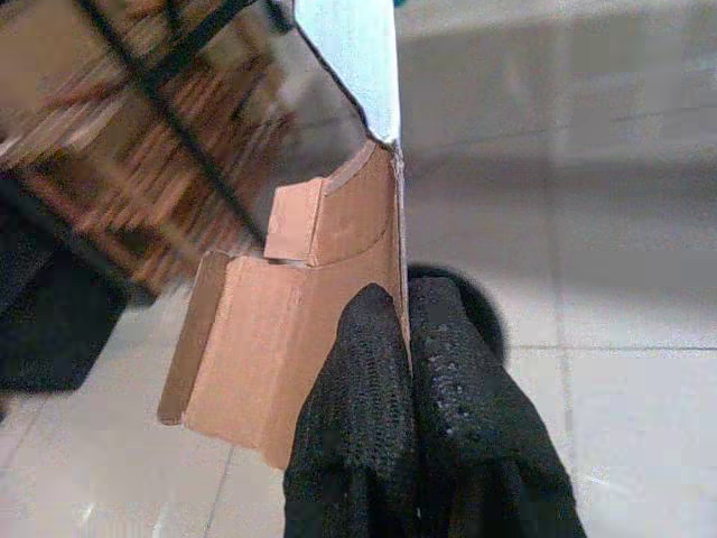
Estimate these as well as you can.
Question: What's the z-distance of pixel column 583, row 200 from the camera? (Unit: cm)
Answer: 86.2 centimeters

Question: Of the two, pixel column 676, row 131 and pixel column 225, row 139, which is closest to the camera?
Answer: pixel column 676, row 131

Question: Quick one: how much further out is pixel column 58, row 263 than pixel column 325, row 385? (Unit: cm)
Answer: 85.8 centimeters

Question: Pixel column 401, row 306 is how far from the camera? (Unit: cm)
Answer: 8.2 centimeters

